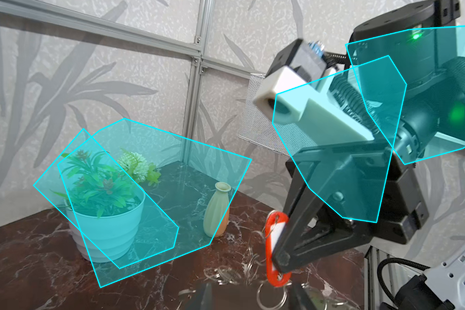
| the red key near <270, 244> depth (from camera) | 16.3 centimetres. |
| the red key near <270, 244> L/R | Right. |
